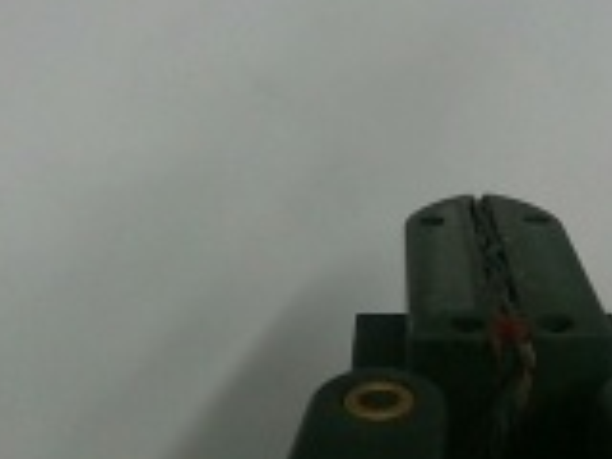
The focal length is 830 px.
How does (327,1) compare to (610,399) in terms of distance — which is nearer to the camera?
(610,399)

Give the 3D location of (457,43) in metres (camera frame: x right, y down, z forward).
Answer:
(0.030, -0.037, 0.164)

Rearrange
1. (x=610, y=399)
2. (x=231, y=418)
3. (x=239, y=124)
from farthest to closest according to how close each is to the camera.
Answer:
1. (x=239, y=124)
2. (x=231, y=418)
3. (x=610, y=399)

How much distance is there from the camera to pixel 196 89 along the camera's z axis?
166 mm

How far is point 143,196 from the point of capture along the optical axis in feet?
0.51

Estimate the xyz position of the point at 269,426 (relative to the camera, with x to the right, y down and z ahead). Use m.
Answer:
(-0.005, 0.032, 0.135)

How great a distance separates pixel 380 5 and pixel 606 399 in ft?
0.39

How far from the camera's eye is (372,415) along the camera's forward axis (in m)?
0.07

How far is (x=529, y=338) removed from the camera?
7.6 cm

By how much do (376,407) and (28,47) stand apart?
0.13 metres

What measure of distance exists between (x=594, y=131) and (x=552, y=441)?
0.09m

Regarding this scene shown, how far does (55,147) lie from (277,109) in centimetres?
4.2

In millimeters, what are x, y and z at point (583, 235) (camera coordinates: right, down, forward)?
(49, 1, 143)

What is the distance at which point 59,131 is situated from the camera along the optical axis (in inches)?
6.48

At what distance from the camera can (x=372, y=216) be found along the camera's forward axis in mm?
149

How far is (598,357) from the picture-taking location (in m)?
0.07

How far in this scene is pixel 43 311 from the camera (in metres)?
0.15

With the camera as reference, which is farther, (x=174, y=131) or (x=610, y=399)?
(x=174, y=131)

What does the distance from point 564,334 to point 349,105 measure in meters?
0.09

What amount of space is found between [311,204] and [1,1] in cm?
8.2

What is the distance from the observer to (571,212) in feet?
0.48

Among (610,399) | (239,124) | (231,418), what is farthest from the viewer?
(239,124)
